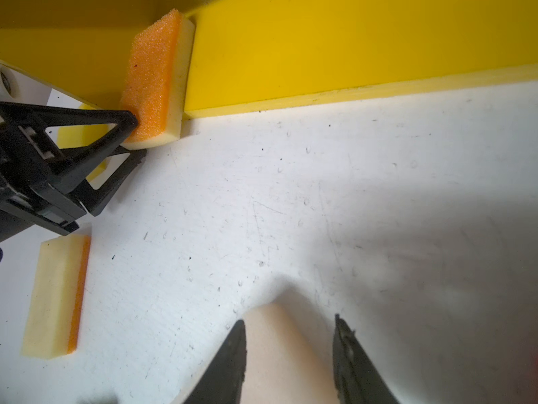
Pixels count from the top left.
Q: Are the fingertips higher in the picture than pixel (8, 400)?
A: Yes
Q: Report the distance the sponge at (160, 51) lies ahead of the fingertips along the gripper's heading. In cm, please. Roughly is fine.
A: 19 cm
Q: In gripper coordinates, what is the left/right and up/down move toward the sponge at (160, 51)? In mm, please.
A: Left: 117 mm / up: 107 mm
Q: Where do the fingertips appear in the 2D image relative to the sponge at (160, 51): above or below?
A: Below
